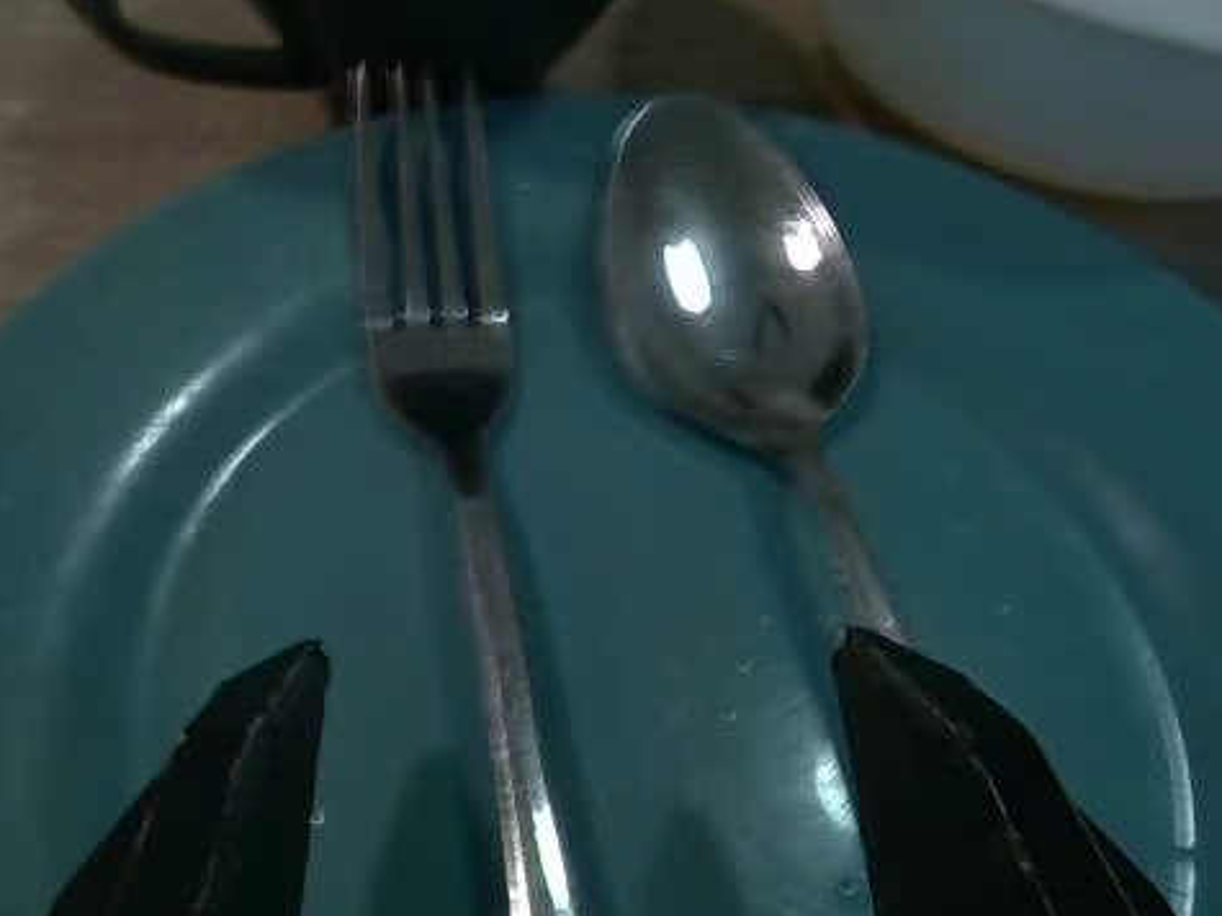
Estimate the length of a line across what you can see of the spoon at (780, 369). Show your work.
True size ≈ 3.5 cm
Edge pixels: (640, 385), (865, 360)
Apparent size = √((865 - 640)² + (385 - 360)²) = 226 px
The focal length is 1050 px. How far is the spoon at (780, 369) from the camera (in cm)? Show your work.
Depth = focal length · true size / apparent size = 1050 · 3.5 / 226 = 16.3 cm
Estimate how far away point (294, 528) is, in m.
0.149
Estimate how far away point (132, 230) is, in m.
0.161
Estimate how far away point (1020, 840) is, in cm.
7.4
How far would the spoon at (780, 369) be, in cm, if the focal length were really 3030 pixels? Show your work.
Depth = focal length · true size / apparent size = 3030 · 3.5 / 226 = 46.9 cm
